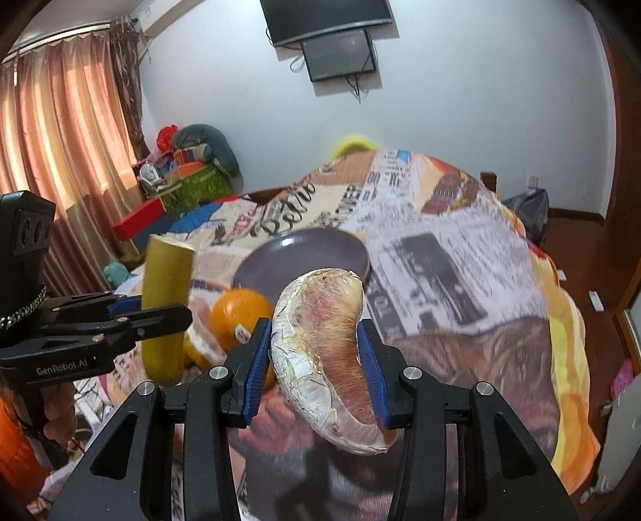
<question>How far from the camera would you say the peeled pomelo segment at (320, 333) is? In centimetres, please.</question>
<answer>11.1 cm</answer>
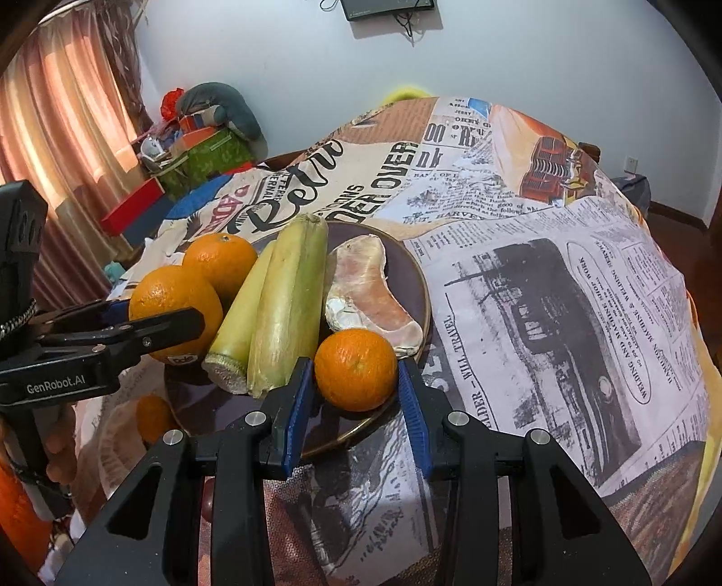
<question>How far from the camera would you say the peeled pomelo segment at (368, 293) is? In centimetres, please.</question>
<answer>16.3 cm</answer>
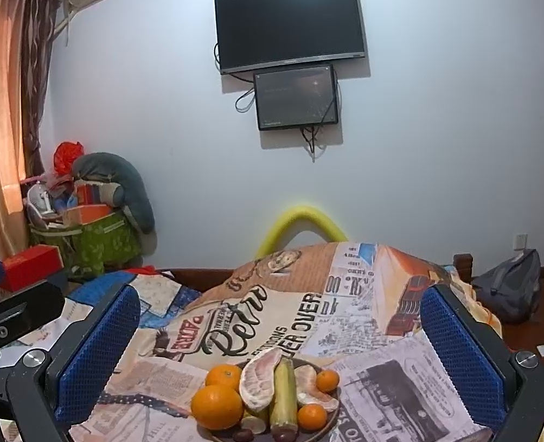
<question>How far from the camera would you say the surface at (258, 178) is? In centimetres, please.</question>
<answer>174.2 cm</answer>
